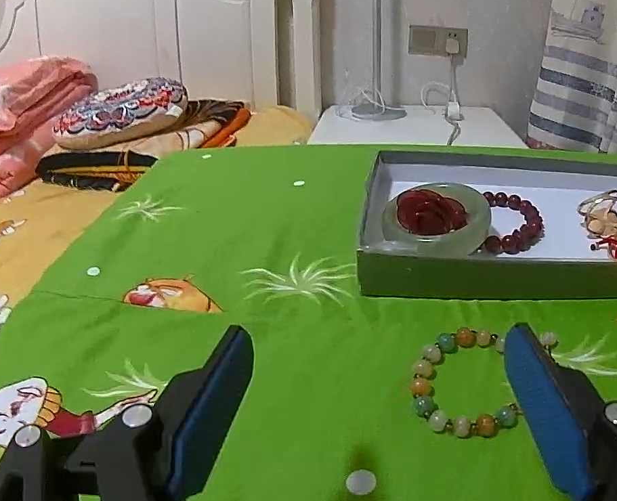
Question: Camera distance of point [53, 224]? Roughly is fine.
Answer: 74 cm.

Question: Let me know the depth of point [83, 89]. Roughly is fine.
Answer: 118 cm.

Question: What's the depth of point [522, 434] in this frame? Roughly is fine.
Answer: 16 cm.

